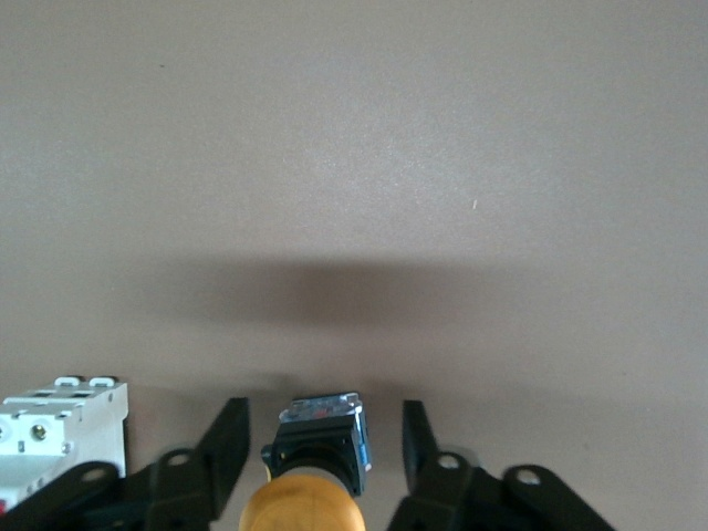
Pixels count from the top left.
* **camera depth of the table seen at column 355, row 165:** 0.19 m.
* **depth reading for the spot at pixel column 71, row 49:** 0.19 m.
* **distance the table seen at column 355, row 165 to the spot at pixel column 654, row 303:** 0.15 m.
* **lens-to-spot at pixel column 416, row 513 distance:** 0.09 m.
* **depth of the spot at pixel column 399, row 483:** 0.20 m.
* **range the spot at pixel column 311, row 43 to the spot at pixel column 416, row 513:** 0.18 m.
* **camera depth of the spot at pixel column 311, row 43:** 0.19 m.
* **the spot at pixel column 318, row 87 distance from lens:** 0.19 m.
